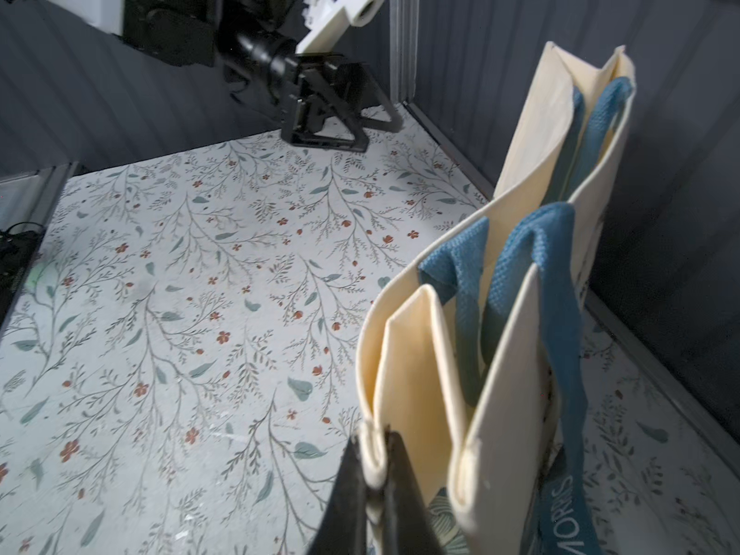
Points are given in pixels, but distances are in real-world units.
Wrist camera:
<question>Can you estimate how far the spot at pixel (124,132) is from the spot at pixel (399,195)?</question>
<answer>23.4 inches</answer>
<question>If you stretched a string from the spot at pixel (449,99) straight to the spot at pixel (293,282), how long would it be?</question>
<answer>18.6 inches</answer>
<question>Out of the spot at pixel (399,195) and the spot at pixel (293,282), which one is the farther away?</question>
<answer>The spot at pixel (399,195)</answer>
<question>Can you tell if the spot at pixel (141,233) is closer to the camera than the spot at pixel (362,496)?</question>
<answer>No</answer>
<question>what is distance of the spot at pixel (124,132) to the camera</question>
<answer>25.9 inches</answer>
